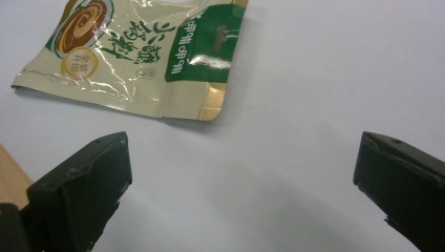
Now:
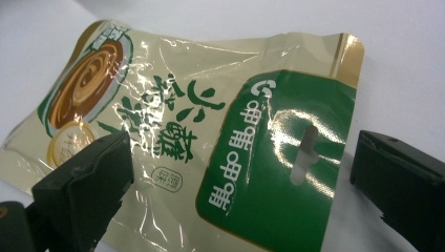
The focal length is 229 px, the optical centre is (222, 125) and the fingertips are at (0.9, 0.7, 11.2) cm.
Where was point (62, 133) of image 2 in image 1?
[70, 55]
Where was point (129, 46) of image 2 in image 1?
[110, 4]
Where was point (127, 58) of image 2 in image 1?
[110, 10]
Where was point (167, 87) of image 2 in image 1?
[139, 28]
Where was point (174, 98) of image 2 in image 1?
[145, 34]
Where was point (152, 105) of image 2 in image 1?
[131, 38]
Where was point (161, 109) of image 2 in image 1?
[137, 40]
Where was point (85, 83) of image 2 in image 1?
[82, 24]
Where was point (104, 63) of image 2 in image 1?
[94, 13]
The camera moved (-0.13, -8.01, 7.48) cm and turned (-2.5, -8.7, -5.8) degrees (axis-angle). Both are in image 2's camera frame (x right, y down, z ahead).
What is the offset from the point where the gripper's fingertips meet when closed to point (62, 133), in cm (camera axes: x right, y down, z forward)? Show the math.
Match in image 1: (70, 55)
Lens distortion: small
Without the rotation = (70, 55) rotated by (2.5, 8.7, 5.8) degrees = (122, 38)
Disparity in y = 38 - 133 = -95 px
Pixels from centre = 38 - 125 = -87 px
Depth = (focal length * move down - pixels from centre * move ahead) / disparity = (229 * (-8.01) - (-87) * 7.48) / (-95) = (-1834.29 - (-650.76)) / (-95) = -1183.53 / (-95) = 12.5 cm
Right of the camera = (x - centre x) * depth / focal length = (62 - 222) * 12.5 / 229 = -8.7 cm
Down from the camera = (y - centre y) * depth / focal length = (133 - 125) * 12.5 / 229 = 0.4 cm
From the fingertips = (right, down, depth) - fingertips = (-8.7, 0.4, 12.5) - (0.9, 0.7, 11.2) = (-9.6, -0.3, 1.3) cm
Is that point where the fingertips would close? no
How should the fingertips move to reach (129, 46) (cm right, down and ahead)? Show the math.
Match in image 1: (110, 4)
Lens distortion: small
Without the rotation = (110, 4) rotated by (2.5, 8.7, 5.8) degrees = (161, -11)
Disparity in y = -11 - 46 = -57 px
Pixels from centre = -11 - 125 = -136 px
Depth = (focal length * move down - pixels from centre * move ahead) / disparity = (229 * (-8.01) - (-136) * 7.48) / (-57) = (-1834.29 - (-1017.28)) / (-57) = -817.01 / (-57) = 14.3 cm
Right of the camera = (x - centre x) * depth / focal length = (129 - 222) * 14.3 / 229 = -5.8 cm
Down from the camera = (y - centre y) * depth / focal length = (46 - 125) * 14.3 / 229 = -4.9 cm
From the fingertips = (right, down, depth) - fingertips = (-5.8, -4.9, 14.3) - (0.9, 0.7, 11.2) = (-6.7, -5.6, 3.1) cm
Is that point where the fingertips would close? no
